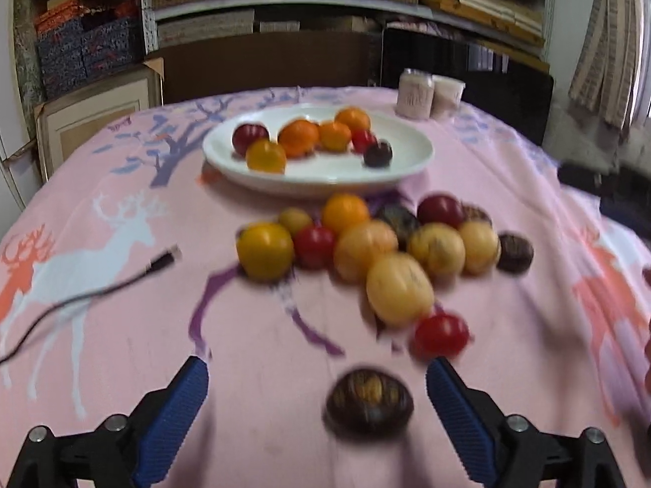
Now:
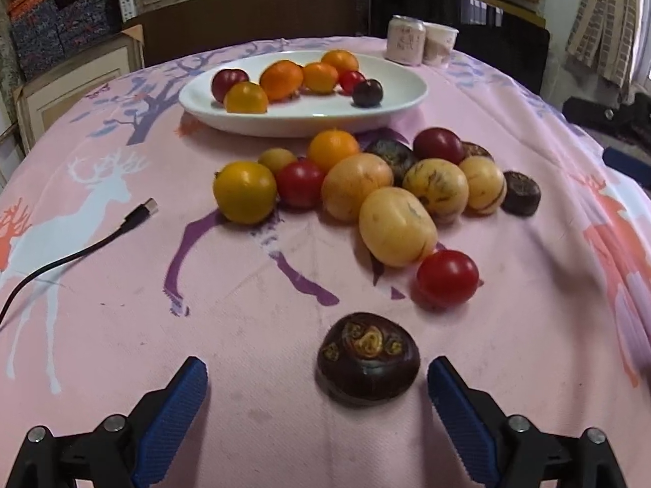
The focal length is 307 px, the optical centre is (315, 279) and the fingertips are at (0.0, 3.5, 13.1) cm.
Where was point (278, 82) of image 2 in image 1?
[296, 140]
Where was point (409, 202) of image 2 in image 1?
[411, 269]
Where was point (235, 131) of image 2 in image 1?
[255, 187]
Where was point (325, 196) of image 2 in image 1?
[337, 259]
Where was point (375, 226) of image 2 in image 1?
[380, 290]
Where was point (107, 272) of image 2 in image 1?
[133, 311]
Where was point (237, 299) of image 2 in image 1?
[255, 347]
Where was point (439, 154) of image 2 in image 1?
[440, 219]
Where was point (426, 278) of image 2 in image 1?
[422, 337]
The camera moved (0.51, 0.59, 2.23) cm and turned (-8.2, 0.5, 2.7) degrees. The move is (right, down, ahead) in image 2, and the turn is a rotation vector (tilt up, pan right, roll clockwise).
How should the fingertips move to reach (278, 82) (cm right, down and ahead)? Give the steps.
In image 1: (296, 140)
Lens distortion: too large to triangulate
Estimated depth ≈ 25.4 cm
Right of the camera ≈ -3.6 cm
Down from the camera ≈ -19.3 cm
Offset = (right, down, depth) − fingertips = (-3.6, -19.3, 25.4) − (0.0, 3.5, 13.1) = (-3.6, -22.8, 12.3) cm
Between the fingers? no
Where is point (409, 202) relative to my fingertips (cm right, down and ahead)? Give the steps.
In image 1: (411, 269)
Lens distortion: too large to triangulate
Estimated depth ≈ 14.6 cm
Right of the camera ≈ 4.7 cm
Down from the camera ≈ -3.9 cm
Offset = (right, down, depth) − fingertips = (4.7, -3.9, 14.6) − (0.0, 3.5, 13.1) = (4.7, -7.4, 1.5) cm
Between the fingers? no
